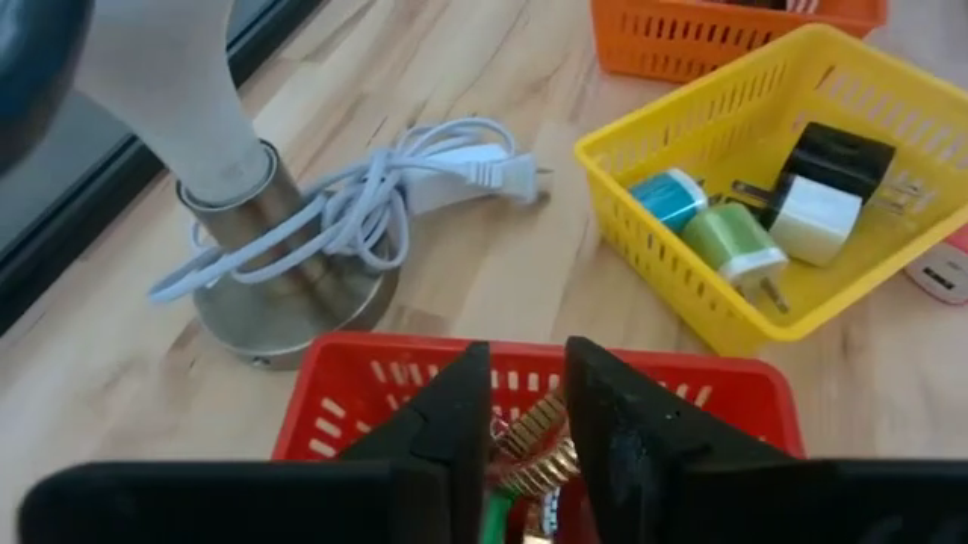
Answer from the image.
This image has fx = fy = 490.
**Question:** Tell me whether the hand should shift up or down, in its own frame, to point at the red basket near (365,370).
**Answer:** down

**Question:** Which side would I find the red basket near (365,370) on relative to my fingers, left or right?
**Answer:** left

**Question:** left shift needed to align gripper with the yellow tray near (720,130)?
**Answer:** nope

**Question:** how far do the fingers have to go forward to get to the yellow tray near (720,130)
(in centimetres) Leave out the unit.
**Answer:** 16.8

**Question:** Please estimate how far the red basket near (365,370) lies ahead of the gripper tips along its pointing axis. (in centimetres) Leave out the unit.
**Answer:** 5.5

